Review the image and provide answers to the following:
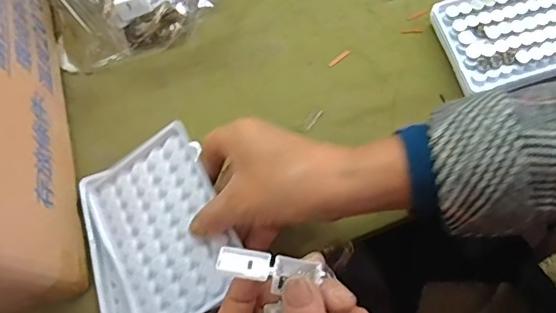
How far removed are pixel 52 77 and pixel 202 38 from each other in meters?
0.12

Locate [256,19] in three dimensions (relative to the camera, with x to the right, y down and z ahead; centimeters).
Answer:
(-1.7, -12.6, 46.5)

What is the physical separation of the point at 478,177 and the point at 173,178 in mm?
218

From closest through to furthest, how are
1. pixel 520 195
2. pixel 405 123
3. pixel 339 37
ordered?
pixel 520 195 → pixel 405 123 → pixel 339 37

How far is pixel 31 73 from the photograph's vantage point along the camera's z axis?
40.8 centimetres

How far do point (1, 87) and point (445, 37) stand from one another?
0.33 m

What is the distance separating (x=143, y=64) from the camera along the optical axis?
0.47 metres

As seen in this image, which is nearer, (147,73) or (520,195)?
(520,195)

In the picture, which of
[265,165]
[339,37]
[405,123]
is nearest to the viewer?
[265,165]

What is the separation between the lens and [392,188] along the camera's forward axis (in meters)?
0.28

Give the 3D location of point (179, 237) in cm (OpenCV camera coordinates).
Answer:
(-6.4, 5.5, 37.2)

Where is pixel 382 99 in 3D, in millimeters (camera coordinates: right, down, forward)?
(90, -49, 415)

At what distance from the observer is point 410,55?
1.398ft

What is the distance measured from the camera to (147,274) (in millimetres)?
378

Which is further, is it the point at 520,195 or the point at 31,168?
the point at 31,168

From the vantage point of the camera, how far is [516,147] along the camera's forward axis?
0.26 metres

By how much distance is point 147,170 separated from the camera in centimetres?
39.4

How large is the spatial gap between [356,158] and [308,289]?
0.08m

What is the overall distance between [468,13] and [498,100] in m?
0.16

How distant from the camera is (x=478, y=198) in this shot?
26.8 centimetres

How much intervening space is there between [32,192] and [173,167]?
3.37 inches

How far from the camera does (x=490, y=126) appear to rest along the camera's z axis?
0.872ft
